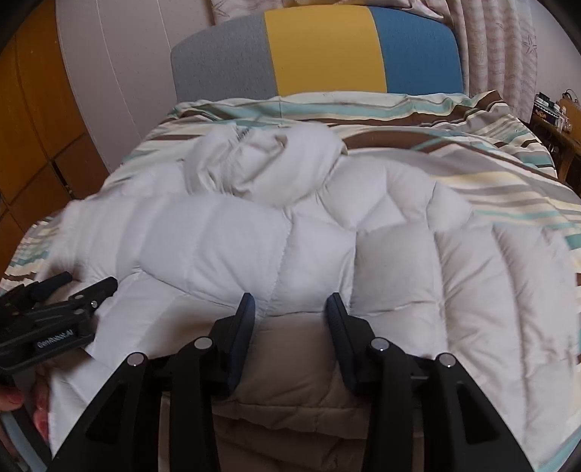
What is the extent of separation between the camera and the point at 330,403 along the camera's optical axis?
0.070m

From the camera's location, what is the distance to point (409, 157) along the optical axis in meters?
0.238

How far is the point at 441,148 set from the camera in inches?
9.07

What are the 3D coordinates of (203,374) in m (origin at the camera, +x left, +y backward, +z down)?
(0.027, -0.059, 0.043)

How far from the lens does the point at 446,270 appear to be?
11.0cm

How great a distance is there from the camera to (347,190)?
0.172 m

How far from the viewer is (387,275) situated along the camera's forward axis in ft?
0.373

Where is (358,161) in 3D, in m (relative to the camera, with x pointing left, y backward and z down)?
(-0.059, -0.188, -0.065)

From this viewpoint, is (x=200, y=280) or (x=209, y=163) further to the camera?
(x=209, y=163)

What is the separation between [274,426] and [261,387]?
2.0 cm

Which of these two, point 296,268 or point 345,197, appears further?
point 345,197

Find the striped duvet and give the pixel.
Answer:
[498,150]

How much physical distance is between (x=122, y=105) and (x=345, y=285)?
1527mm

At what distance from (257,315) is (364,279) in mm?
58

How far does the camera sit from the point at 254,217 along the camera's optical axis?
135mm

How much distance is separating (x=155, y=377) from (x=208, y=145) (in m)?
0.199

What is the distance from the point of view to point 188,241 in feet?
0.423

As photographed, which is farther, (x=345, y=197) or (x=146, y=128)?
(x=146, y=128)
